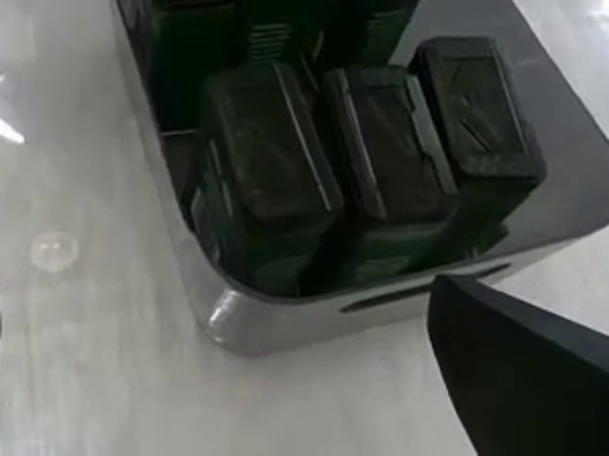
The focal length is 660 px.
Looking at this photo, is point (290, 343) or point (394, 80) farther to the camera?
point (290, 343)

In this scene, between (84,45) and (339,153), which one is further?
(84,45)

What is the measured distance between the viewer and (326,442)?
253 mm

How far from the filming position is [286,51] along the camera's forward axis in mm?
276

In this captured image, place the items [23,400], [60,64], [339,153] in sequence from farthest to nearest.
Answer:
[60,64]
[23,400]
[339,153]

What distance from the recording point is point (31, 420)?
9.04 inches

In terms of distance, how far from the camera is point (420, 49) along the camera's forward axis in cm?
23.2

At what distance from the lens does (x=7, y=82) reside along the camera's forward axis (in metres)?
0.292

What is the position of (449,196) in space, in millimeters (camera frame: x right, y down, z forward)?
(41, -10, 208)

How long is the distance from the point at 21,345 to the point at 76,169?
0.266 ft

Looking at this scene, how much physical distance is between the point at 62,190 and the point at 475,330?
0.215 m

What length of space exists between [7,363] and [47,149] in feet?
0.320

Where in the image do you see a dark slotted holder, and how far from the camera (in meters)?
(347,121), 0.211 meters

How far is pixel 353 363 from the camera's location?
0.269 metres

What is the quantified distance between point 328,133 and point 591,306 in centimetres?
15.5

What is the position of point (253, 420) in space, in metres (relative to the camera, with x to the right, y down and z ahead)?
(-0.020, 0.071, 0.250)

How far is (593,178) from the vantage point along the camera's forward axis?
0.224 m

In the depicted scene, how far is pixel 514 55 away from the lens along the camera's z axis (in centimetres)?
24.3
